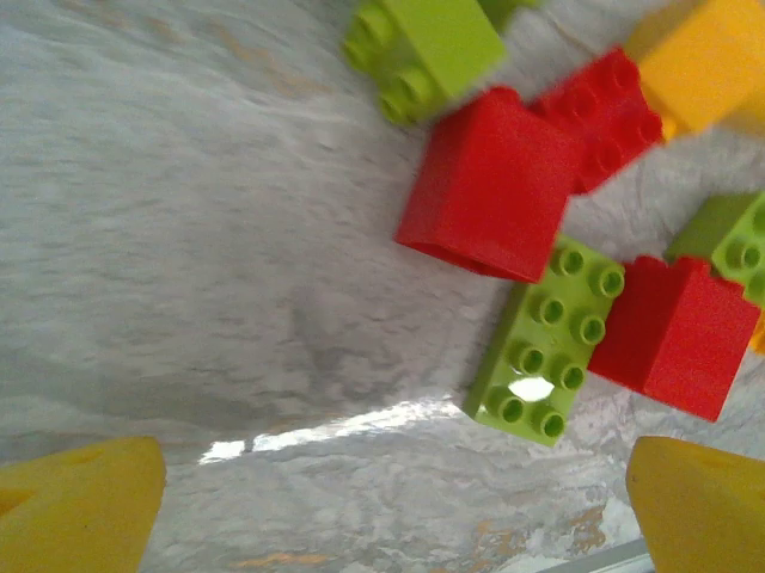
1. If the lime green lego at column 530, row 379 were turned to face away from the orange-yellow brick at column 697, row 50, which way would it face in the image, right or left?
left
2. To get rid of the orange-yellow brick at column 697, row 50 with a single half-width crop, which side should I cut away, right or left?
right
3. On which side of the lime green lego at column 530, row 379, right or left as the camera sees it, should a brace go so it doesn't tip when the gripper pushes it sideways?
right
